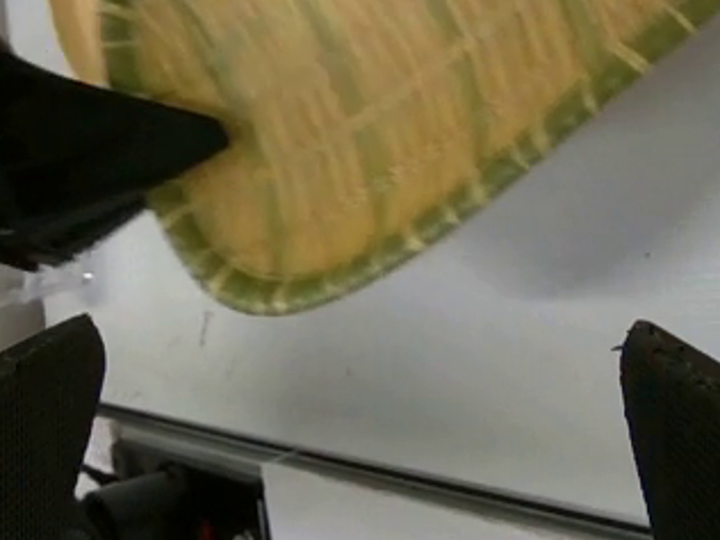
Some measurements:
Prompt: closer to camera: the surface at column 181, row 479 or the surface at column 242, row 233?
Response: surface at column 242, row 233

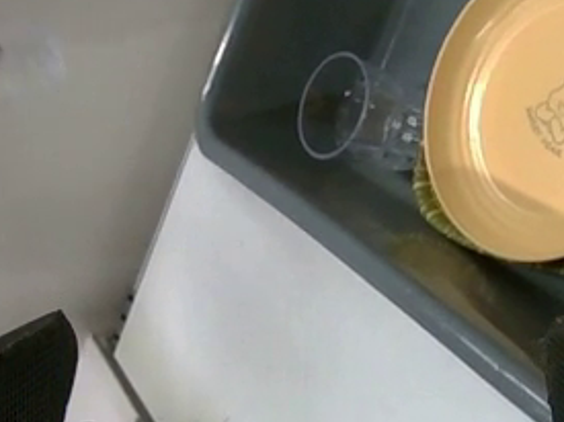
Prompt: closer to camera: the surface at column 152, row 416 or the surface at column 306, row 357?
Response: surface at column 306, row 357

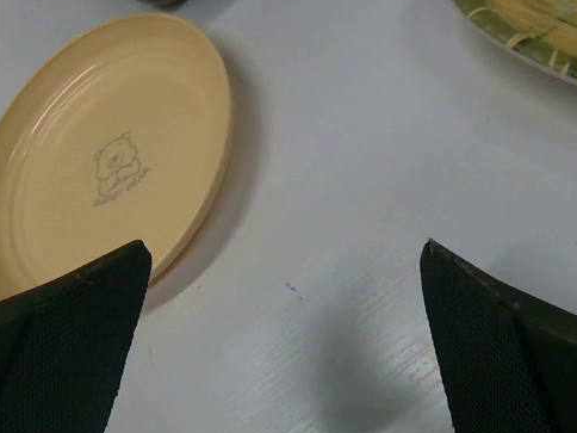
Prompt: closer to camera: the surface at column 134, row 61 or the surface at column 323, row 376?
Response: surface at column 323, row 376

